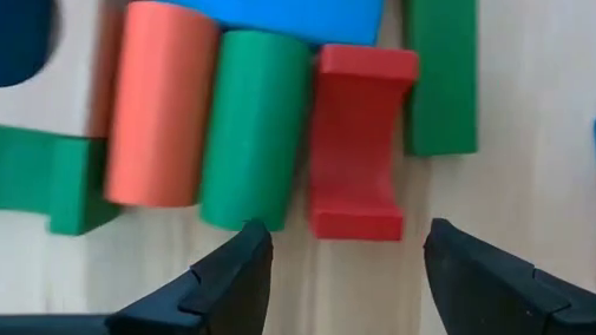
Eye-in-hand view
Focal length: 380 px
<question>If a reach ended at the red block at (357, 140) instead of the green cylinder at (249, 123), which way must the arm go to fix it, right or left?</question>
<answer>Left</answer>
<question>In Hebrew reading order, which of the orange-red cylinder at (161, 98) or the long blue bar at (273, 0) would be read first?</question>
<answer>The long blue bar</answer>
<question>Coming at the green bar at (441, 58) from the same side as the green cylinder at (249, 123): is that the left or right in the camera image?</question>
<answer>Left</answer>
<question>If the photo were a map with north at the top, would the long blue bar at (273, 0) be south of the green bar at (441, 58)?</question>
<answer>No</answer>
